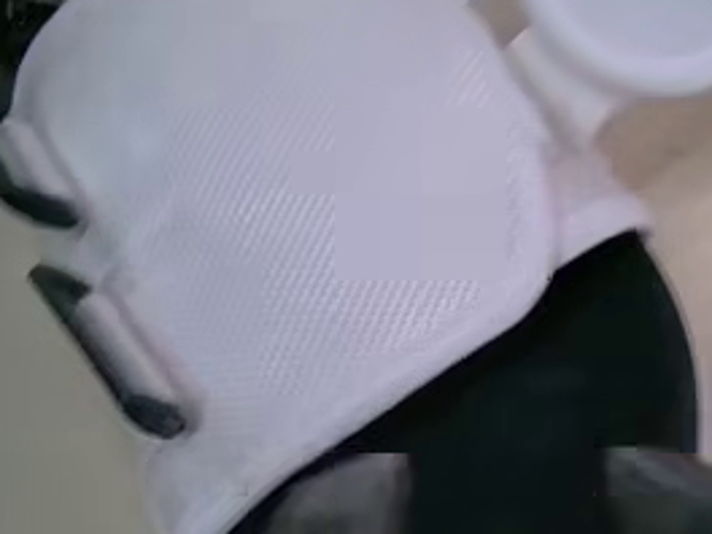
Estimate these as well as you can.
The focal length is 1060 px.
The depth of pixel (x=629, y=303) is 17.3 centimeters.
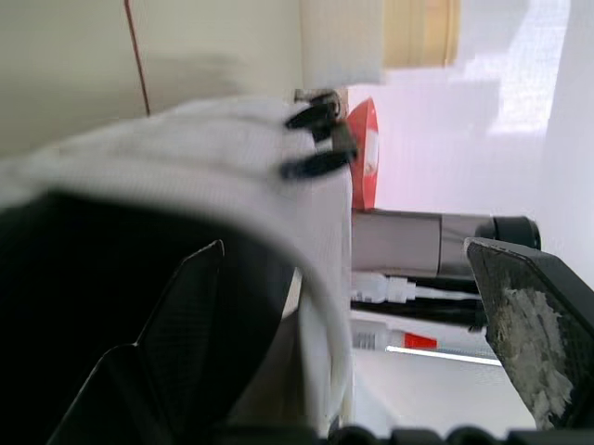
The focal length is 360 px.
The depth of pixel (x=510, y=260) is 8.2 centimeters.
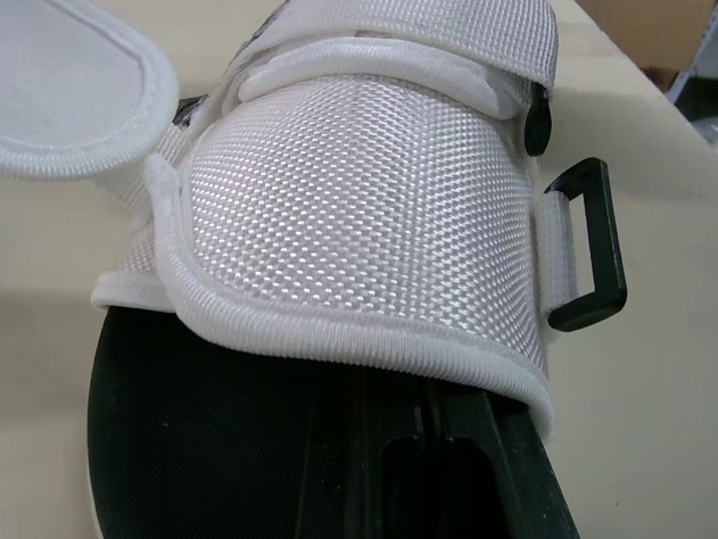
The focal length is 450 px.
The depth of pixel (x=409, y=92) is 8.2 centimeters.
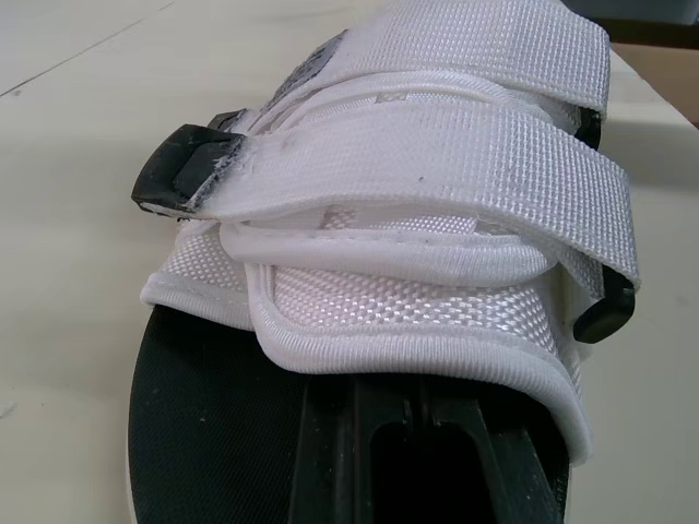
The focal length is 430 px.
The depth of pixel (x=340, y=211) is 7.0 centimeters.
